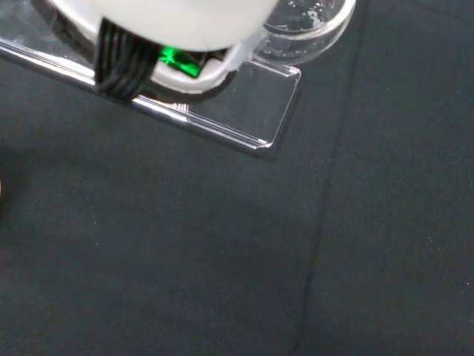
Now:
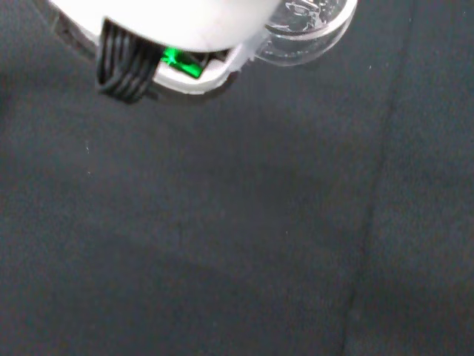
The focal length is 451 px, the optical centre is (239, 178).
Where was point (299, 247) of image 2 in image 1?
[261, 307]
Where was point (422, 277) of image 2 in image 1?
[345, 329]
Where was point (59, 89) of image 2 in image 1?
[68, 168]
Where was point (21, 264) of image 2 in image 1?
[47, 321]
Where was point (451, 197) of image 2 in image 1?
[365, 270]
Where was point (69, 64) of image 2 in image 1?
[75, 146]
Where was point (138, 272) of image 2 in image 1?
[141, 327]
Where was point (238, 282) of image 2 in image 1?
[217, 334]
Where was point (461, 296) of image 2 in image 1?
[370, 344]
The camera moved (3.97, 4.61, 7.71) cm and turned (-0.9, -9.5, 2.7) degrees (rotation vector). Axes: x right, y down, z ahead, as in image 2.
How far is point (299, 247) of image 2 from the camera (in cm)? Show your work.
In image 1: (261, 307)
Lens distortion: small
Corrected for the turn = (261, 307) rotated by (0.9, 9.5, -2.7) degrees = (343, 299)
Disparity in y = 299 - 247 = 52 px
Pixels from centre = 299 - 178 = 121 px
Depth = (focal length × move down - pixels from centre × move ahead) / disparity = (451 × 4.61 - 121 × 7.71) / 52 = (2079.11 - 932.91) / 52 = 1146.2 / 52 = 22.0 cm
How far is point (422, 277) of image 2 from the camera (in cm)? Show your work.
In image 1: (345, 329)
Lens distortion: small
Corrected for the turn = (345, 329) rotated by (0.9, 9.5, -2.7) degrees = (434, 322)
Disparity in y = 322 - 277 = 45 px
Pixels from centre = 322 - 178 = 144 px
Depth = (focal length × move down - pixels from centre × move ahead) / disparity = (451 × 4.61 - 144 × 7.71) / 45 = (2079.11 - 1110.24) / 45 = 968.87 / 45 = 21.5 cm
